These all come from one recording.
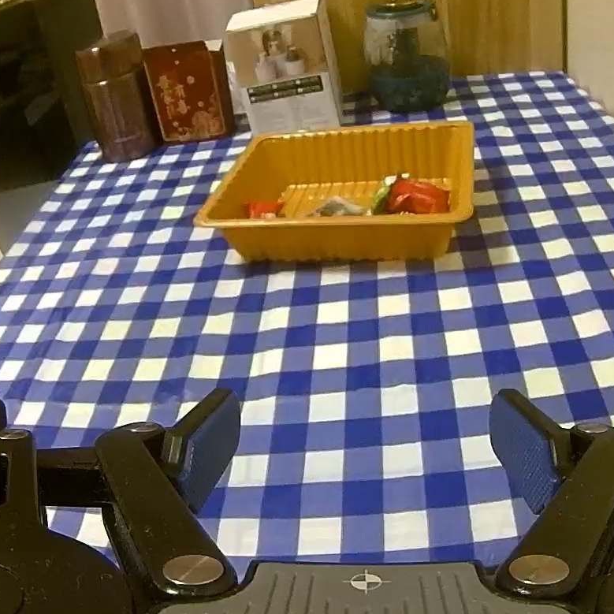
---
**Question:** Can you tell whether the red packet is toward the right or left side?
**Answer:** right

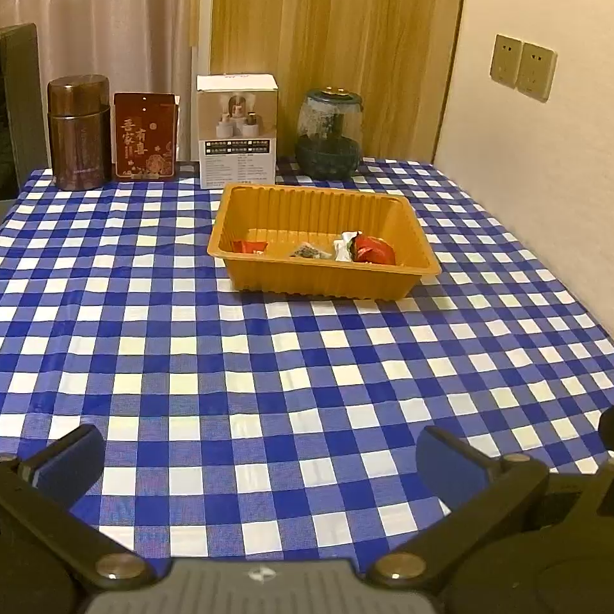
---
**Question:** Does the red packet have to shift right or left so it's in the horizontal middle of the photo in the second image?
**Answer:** right

